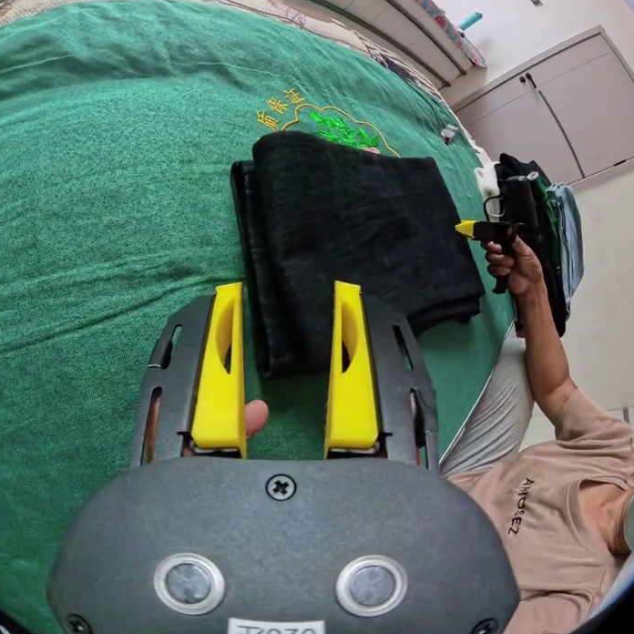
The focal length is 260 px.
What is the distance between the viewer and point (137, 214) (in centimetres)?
13.7

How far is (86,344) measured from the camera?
4.50 inches

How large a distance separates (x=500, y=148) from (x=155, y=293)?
267.9cm

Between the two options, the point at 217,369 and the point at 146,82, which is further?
the point at 146,82

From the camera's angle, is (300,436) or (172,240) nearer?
(172,240)

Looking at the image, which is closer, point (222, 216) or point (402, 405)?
point (402, 405)

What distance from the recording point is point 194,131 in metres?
0.169

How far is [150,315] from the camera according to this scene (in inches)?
5.51

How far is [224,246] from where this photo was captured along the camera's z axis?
0.177 metres

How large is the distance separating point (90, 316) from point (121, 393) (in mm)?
51

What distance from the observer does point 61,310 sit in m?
0.105

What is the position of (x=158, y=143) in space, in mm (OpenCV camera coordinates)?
(-125, -137, 147)

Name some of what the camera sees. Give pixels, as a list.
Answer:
- black long pants [360,228]
- green blanket [50,211]
- person [568,484]

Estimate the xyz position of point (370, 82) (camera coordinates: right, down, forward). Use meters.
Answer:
(0.119, -0.446, 0.359)

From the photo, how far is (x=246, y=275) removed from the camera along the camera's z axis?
185 mm

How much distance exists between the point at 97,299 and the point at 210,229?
0.094 metres

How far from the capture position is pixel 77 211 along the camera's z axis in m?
0.111

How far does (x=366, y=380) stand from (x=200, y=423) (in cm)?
5.2
